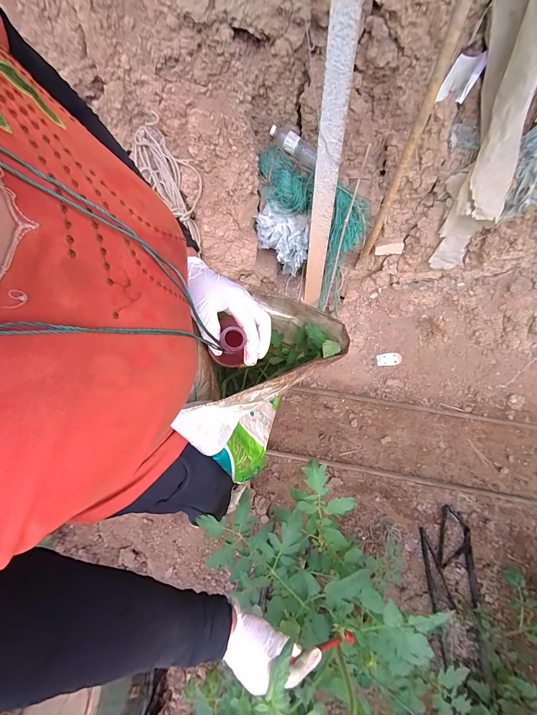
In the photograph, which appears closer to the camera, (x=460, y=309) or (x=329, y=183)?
(x=329, y=183)

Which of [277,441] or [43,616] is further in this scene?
[277,441]

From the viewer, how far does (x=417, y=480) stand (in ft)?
3.641

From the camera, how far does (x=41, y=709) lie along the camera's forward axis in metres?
0.770

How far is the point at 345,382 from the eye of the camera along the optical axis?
53.13 inches

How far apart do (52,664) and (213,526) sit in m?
0.460

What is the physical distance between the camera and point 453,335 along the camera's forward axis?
128.9cm

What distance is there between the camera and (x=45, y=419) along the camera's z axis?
6.28 inches

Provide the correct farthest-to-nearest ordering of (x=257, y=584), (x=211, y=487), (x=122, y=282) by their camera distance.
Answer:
(x=257, y=584) → (x=211, y=487) → (x=122, y=282)

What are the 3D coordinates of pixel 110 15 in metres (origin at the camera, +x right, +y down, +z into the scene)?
(-0.451, -0.976, 0.824)

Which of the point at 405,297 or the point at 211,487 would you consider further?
the point at 405,297

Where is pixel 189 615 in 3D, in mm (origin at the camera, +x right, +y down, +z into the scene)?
(-94, 307, 344)

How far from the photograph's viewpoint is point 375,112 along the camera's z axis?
0.998 meters

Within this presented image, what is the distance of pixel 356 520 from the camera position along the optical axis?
106.1 centimetres

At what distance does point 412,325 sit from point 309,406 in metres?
0.603

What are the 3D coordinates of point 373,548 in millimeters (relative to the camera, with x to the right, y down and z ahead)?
(364, 664, 1003)

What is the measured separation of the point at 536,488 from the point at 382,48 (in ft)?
5.300

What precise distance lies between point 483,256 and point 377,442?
857 mm

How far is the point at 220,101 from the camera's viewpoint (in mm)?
866

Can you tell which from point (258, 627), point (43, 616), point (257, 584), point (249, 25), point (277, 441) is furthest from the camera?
point (277, 441)

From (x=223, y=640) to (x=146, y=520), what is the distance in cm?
95.2

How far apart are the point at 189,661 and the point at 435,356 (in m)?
1.363

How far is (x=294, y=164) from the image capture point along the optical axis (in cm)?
104.4
